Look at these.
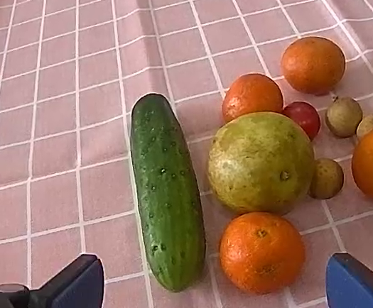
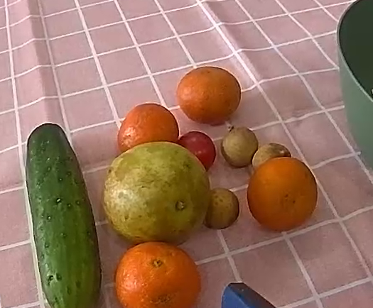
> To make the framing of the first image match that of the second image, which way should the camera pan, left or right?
Right.
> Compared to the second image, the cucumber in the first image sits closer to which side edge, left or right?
Right.
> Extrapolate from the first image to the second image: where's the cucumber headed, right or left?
Left.
